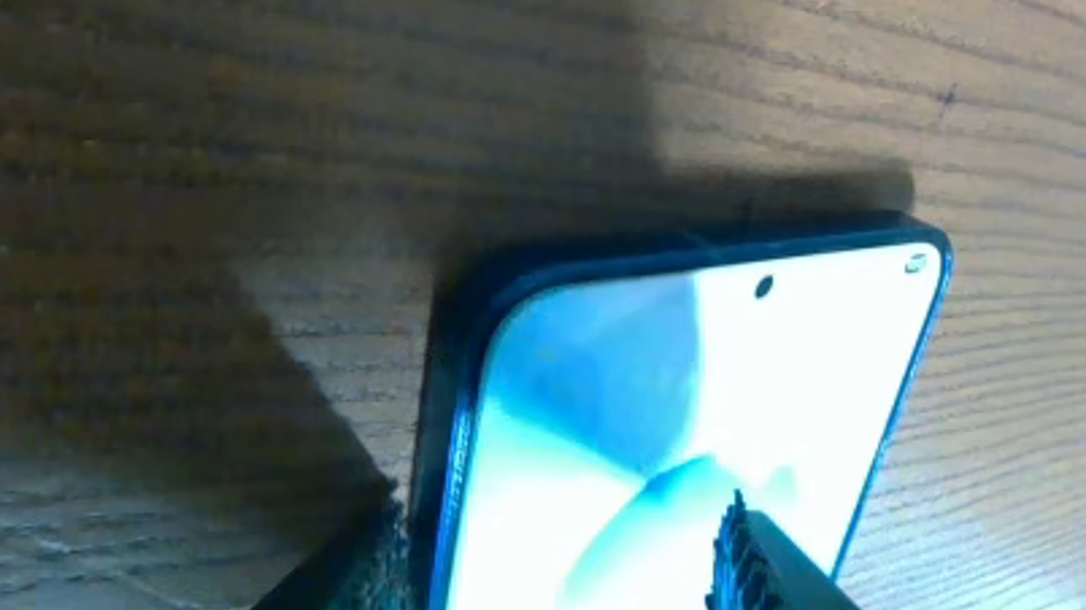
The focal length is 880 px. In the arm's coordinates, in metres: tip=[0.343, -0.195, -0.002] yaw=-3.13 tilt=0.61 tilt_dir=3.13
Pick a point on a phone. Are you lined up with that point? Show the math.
Phone: at (671, 368)
Spot straight below the gripper: (535, 536)
Offset right in the picture ≈ 0.017 m
Offset up in the picture ≈ 0.017 m
Picture right, in the arm's axes = (cos(yaw), sin(yaw)) = (cos(-3.13), sin(-3.13)) = (-1.000, -0.012)
Picture up, in the arm's axes = (-sin(yaw), cos(yaw)) = (0.012, -1.000)
Move = offset right × picture right + offset up × picture up = 0.017 × (-1.000, -0.012) + 0.017 × (0.012, -1.000) = (-0.017, -0.017) m
New position = tip + move = (0.343, -0.195) + (-0.017, -0.017) = (0.326, -0.212) m
Distance to move = √((-0.017)² + (-0.017)²) = 0.024 m
Lined up (within 0.02 m)? 0.024 ≥ 0.02, so no
